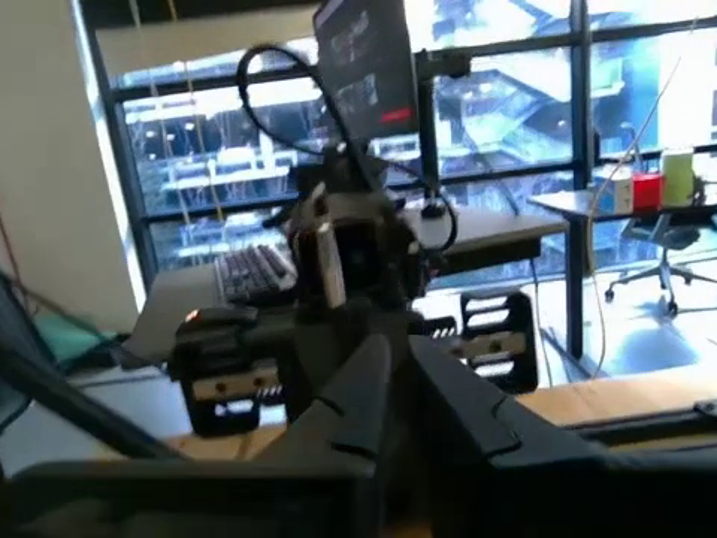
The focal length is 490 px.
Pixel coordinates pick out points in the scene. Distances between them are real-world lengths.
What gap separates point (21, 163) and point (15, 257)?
2.034 ft

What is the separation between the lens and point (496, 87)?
3247 millimetres

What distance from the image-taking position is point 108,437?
39.6cm

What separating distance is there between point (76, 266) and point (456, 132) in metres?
2.709

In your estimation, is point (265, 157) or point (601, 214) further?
point (265, 157)

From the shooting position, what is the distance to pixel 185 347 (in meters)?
0.248

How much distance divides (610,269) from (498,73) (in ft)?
5.005

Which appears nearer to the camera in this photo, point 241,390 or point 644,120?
point 241,390

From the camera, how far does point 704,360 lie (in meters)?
2.236

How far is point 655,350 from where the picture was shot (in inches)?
94.56

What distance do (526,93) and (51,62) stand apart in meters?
3.017

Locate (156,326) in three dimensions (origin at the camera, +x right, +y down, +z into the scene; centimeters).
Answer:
(-33.6, 9.6, 80.0)

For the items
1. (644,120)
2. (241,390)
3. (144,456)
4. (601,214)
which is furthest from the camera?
(644,120)

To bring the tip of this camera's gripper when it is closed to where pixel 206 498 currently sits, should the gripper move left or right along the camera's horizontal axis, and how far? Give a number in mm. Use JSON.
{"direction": "left", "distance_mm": 21}

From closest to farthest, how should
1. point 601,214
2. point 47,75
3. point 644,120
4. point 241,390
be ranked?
point 241,390, point 601,214, point 47,75, point 644,120

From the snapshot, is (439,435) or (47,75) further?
(47,75)

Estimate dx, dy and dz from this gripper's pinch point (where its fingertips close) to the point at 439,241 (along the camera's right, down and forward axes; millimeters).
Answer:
(132, -67, 739)

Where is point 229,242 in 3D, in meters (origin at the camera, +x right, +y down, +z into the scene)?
(-0.902, -0.183, 3.381)

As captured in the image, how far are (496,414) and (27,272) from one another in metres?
3.820

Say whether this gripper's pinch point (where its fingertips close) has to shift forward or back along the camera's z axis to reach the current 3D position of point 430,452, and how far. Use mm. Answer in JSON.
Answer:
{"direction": "back", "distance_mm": 30}

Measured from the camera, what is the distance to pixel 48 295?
3.224 m

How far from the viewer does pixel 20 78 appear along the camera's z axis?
9.501 feet

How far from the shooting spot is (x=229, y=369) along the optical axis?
252 millimetres

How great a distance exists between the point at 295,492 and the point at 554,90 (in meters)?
3.696

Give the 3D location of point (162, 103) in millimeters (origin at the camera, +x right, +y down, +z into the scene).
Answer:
(-1281, -1077, 3136)

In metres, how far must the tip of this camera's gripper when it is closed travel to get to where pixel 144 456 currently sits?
0.374

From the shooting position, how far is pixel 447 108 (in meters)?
3.281
